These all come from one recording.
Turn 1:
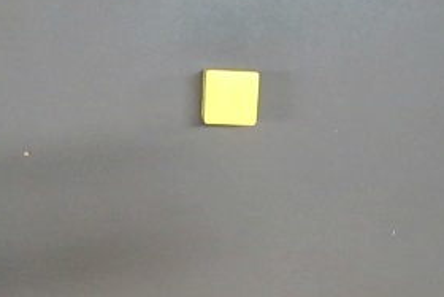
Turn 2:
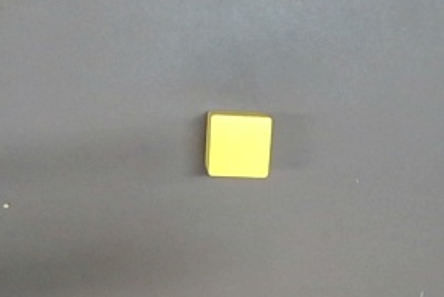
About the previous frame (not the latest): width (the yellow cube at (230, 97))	55 millimeters
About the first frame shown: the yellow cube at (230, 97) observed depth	575 millimeters
